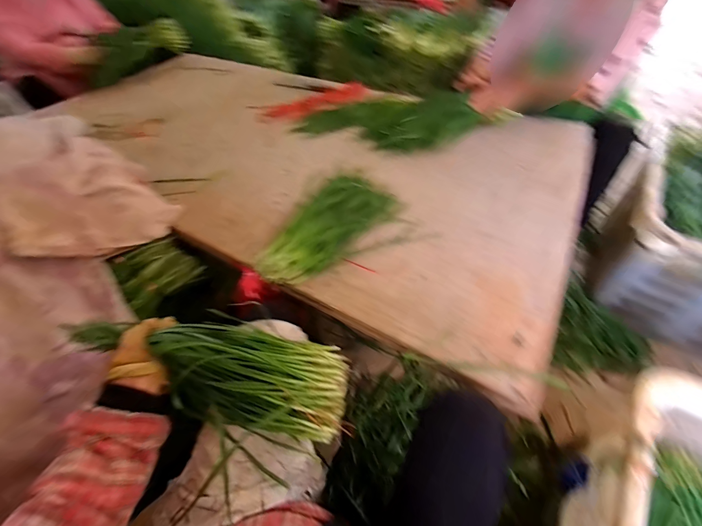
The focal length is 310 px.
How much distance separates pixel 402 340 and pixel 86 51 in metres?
1.958

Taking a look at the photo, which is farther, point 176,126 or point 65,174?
point 176,126

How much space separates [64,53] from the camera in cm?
142.9

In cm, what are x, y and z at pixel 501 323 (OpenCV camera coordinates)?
(25.6, 10.4, 52.0)

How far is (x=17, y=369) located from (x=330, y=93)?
110.1cm

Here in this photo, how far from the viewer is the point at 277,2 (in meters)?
1.954

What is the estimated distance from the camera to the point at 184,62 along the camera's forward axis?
1412 millimetres

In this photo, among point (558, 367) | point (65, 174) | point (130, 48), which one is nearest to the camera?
point (65, 174)

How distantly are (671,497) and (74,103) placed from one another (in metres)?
1.983

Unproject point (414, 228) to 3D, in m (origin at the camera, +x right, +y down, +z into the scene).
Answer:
(0.140, -0.076, 0.672)

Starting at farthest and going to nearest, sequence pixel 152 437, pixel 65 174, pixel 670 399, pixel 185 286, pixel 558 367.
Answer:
pixel 558 367 → pixel 185 286 → pixel 65 174 → pixel 670 399 → pixel 152 437

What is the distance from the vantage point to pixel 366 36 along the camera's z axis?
1455mm

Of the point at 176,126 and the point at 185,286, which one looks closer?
the point at 185,286

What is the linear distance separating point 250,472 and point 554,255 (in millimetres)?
641

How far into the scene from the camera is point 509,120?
0.871 meters

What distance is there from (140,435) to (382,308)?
1.257 feet

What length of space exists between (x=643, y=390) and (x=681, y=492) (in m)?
0.201

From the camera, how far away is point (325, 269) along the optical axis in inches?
23.33

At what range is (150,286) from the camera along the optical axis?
2.329 feet

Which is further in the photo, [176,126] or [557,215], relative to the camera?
[176,126]

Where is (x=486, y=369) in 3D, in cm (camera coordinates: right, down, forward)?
(21.1, 16.6, 47.4)

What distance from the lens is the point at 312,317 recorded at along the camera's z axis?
0.920 metres

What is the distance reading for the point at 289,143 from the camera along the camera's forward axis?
96.4cm
